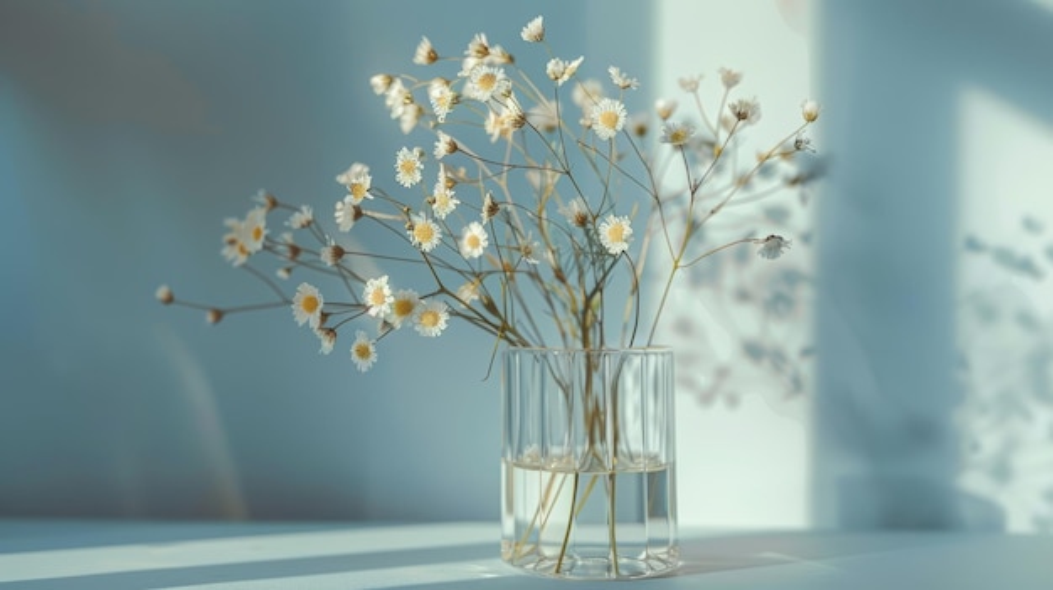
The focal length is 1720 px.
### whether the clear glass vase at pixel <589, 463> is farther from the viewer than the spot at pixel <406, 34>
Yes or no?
no

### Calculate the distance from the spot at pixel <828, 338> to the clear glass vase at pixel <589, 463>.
about 194 mm

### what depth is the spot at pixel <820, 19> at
about 1001 mm

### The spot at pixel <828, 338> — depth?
about 999 mm

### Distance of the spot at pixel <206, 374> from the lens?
about 1053 mm

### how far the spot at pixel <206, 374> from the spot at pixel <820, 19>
about 426 mm

